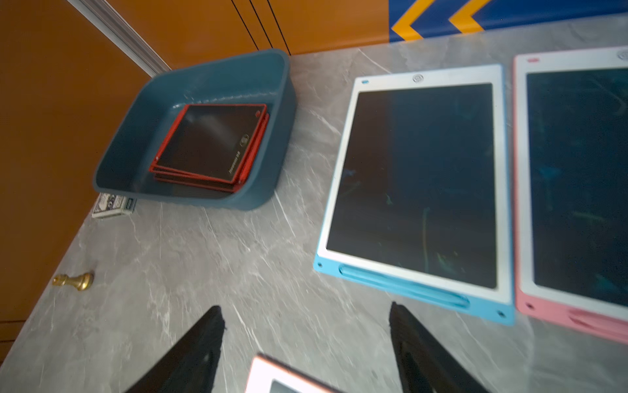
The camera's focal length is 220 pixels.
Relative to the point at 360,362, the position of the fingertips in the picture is higher.
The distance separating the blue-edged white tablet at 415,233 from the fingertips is 19.2 cm.
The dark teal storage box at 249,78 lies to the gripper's left.
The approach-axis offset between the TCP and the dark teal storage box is 37.9 cm.
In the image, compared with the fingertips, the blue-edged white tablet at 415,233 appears higher.
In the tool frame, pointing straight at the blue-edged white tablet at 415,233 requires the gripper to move down.
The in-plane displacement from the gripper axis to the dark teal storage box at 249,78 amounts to 10.8 cm to the left and 8.1 cm up.
